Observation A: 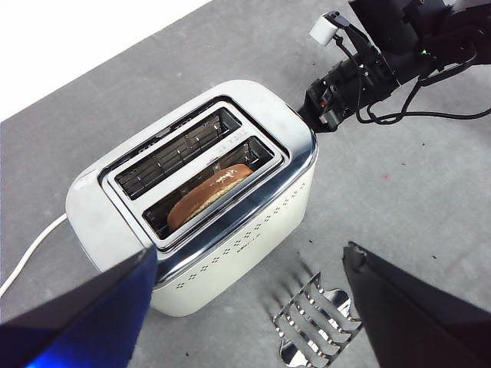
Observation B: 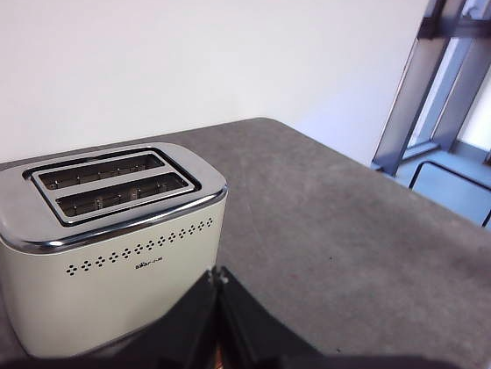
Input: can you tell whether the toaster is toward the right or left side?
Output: Left
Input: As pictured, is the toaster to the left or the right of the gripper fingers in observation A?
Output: Left
